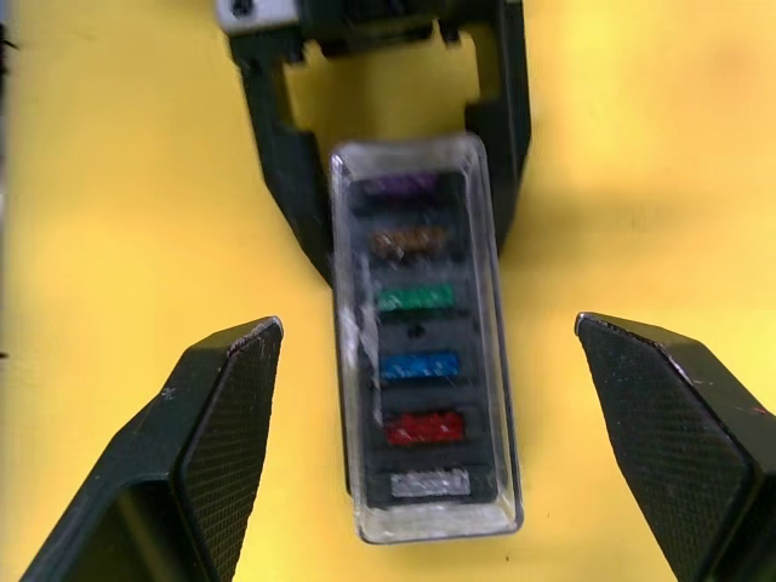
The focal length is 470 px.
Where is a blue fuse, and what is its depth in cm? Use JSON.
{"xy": [405, 366], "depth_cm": 12.1}
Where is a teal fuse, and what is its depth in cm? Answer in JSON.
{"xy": [427, 296], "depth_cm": 12.2}
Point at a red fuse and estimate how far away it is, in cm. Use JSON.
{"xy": [438, 427], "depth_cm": 12.0}
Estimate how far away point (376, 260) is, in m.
0.125
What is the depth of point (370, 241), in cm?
12.5
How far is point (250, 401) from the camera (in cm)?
8.2
